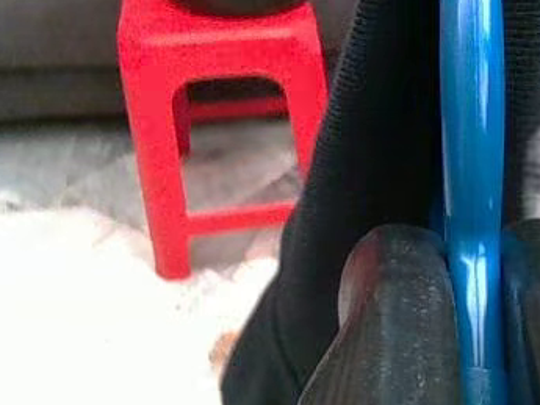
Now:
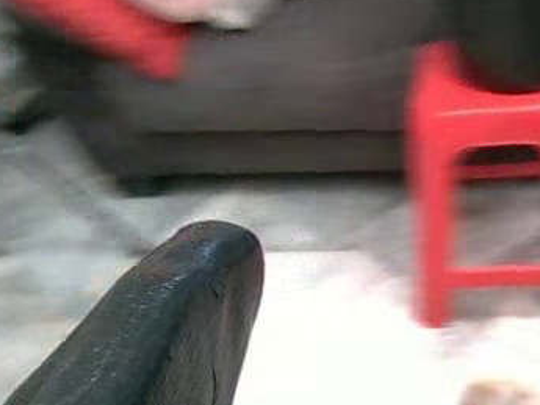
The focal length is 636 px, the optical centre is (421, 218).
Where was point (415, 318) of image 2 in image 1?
[152, 272]
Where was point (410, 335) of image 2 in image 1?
[148, 291]
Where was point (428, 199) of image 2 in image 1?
[147, 139]
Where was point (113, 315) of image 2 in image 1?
on the gripper
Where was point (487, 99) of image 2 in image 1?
[206, 25]
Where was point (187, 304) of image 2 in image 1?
on the gripper
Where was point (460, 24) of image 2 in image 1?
out of view
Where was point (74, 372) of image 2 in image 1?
on the gripper
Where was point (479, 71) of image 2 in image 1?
out of view
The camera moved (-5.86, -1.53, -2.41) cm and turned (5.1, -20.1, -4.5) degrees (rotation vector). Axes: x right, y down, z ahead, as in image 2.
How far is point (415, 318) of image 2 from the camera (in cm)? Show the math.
Match in image 1: (152, 272)
Lens distortion: small
Without the rotation = (152, 272) rotated by (-5.1, 20.1, 4.5) degrees = (383, 312)
Shift in x = 383 − 415 = -32 px
Pixels from centre = 383 − 421 = -38 px
Depth = (focal length × move right − pixels from centre × move ahead) ÷ shift = (636 × (-5.86) − (-38) × (-2.41)) ÷ (-32) = (-3726.96 − 91.58) ÷ (-32) = -3818.54 ÷ (-32) = 119.3 cm
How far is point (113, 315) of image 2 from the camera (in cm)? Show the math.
Match in image 1: it moves with the camera, so can't triangulate
Depth ≈ 6.7 cm
